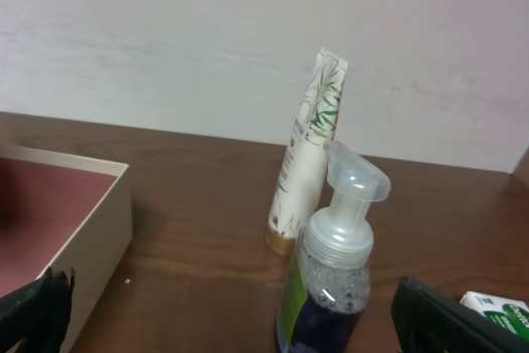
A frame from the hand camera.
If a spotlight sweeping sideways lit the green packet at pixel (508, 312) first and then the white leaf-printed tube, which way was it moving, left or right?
left
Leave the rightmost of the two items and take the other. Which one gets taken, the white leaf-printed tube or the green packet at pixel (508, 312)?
the white leaf-printed tube
